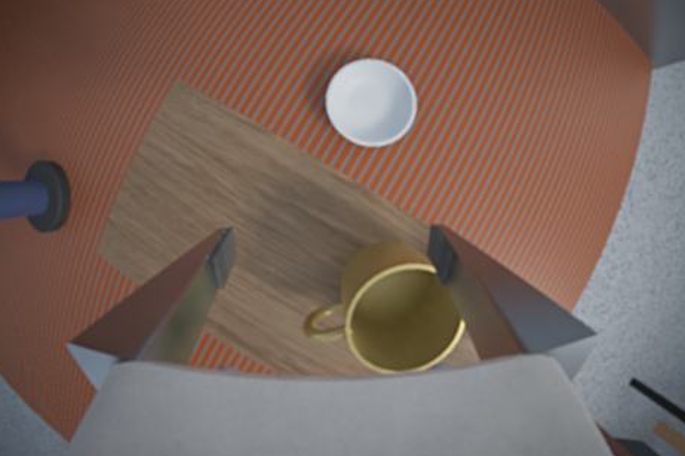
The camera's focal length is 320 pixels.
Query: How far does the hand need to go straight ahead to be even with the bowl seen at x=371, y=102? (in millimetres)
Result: about 196 millimetres
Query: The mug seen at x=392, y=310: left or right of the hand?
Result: right
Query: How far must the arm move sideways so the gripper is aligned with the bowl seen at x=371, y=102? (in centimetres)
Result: right by 3.9 centimetres
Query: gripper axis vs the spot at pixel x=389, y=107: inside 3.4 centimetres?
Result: no
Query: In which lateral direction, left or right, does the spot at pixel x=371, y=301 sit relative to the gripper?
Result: right
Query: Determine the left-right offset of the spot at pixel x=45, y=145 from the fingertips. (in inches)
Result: left by 14.5 inches
